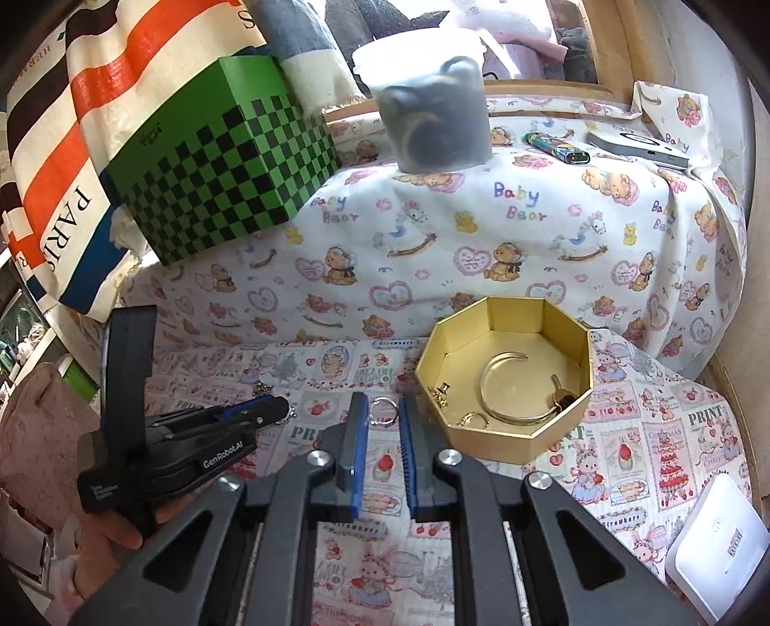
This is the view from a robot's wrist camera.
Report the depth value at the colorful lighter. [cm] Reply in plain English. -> Measured from the camera, the colorful lighter is 15.3 centimetres away.
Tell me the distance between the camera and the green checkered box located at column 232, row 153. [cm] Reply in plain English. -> From the viewpoint of this photo, the green checkered box located at column 232, row 153 is 15.2 centimetres away.
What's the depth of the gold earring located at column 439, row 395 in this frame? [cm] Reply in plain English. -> Seen from the camera, the gold earring located at column 439, row 395 lies at a depth of 20.8 centimetres.
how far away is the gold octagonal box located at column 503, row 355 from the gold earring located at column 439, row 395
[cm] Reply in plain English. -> The distance from the gold earring located at column 439, row 395 to the gold octagonal box located at column 503, row 355 is 6.3 centimetres.
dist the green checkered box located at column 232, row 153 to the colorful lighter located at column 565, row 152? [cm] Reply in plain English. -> The direct distance between the green checkered box located at column 232, row 153 and the colorful lighter located at column 565, row 152 works out to 22.9 centimetres.
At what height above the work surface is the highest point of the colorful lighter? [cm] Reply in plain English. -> The top of the colorful lighter is 15.9 centimetres above the work surface.
